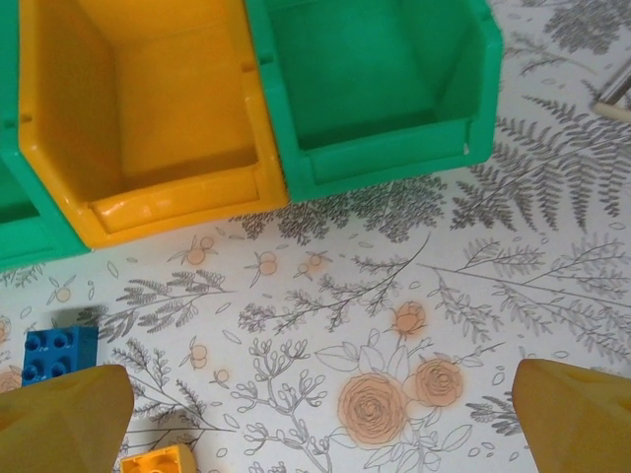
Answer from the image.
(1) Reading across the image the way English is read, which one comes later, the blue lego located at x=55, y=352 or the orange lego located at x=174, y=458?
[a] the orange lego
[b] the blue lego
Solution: a
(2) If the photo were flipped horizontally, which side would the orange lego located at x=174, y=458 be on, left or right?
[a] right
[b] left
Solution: a
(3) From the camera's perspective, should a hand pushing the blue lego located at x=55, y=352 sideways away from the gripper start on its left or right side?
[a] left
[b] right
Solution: b
